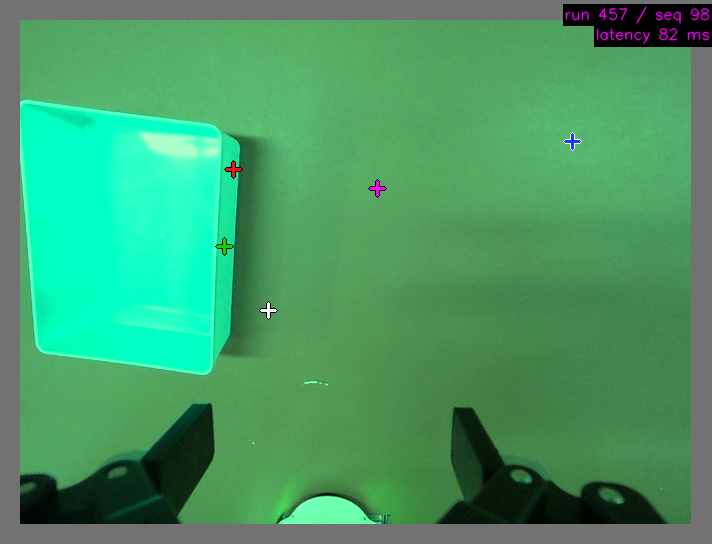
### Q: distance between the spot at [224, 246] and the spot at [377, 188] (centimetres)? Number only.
22.5

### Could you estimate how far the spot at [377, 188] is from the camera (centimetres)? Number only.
57.8

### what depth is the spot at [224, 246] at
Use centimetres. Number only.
55.1

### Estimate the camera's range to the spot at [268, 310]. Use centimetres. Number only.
62.8

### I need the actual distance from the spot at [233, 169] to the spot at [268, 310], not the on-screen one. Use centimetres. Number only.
21.6

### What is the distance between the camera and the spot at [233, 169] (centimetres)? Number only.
54.4

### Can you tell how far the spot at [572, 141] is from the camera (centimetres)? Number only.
55.7

